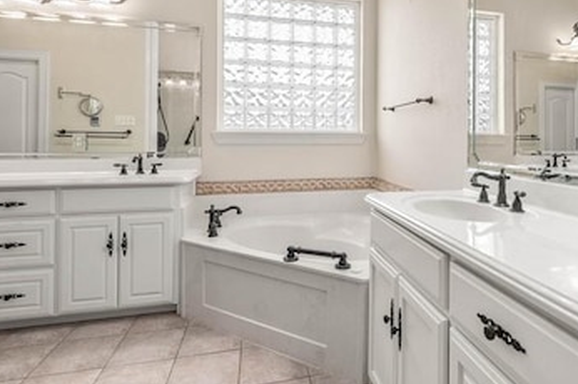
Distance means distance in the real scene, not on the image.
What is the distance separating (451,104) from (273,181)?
1.60 m

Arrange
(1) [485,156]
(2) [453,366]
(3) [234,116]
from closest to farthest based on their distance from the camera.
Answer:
1. (2) [453,366]
2. (1) [485,156]
3. (3) [234,116]

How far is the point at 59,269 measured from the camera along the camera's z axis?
102 inches

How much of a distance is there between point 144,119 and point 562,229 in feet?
8.90

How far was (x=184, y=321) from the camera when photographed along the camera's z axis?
2.65 metres

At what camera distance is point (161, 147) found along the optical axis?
9.95 ft

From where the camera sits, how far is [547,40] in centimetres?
130

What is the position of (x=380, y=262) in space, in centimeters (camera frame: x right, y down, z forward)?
(36, 26, 152)

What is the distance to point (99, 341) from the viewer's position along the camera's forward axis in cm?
248

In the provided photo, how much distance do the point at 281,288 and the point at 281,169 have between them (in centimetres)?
124

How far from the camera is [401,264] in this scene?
1302 mm

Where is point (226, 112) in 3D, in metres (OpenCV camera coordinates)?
(-0.45, -0.63, 3.13)

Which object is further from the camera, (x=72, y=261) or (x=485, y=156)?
(x=72, y=261)

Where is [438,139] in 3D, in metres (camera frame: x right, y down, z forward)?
(0.87, -0.31, 2.15)

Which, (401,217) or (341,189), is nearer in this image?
(401,217)

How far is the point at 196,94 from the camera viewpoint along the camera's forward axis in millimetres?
3031

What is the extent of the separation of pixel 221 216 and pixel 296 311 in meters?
1.18

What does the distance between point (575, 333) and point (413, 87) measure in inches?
81.8

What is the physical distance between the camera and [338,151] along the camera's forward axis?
3.23m

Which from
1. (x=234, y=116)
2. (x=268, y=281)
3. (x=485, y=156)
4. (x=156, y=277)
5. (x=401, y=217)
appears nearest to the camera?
(x=401, y=217)

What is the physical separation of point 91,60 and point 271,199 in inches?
62.1

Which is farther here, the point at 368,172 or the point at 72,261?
the point at 368,172

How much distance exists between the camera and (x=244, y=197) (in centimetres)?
309
